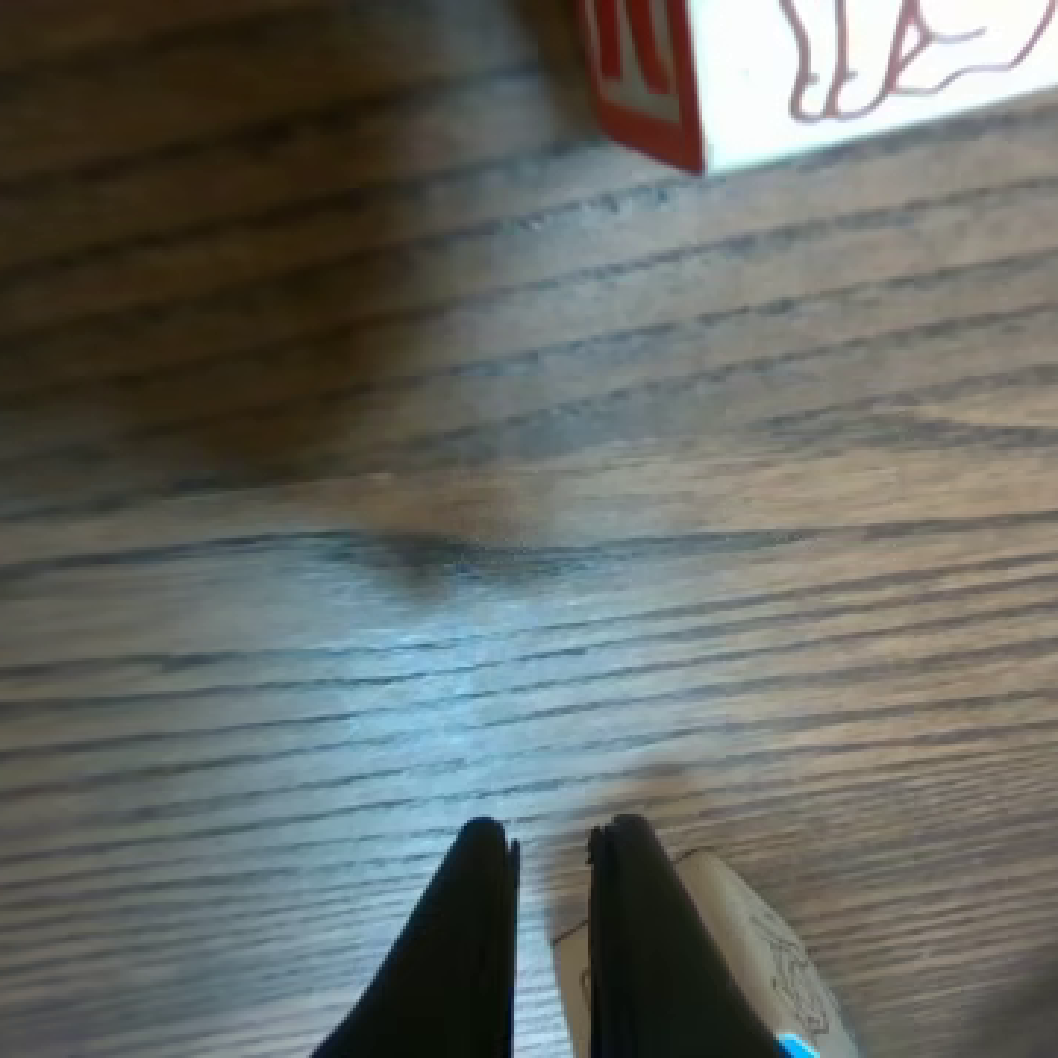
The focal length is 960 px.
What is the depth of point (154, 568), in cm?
10.3
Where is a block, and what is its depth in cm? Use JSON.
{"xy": [745, 83], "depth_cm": 6.1}
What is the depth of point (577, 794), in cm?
13.0
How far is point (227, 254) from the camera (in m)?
0.09
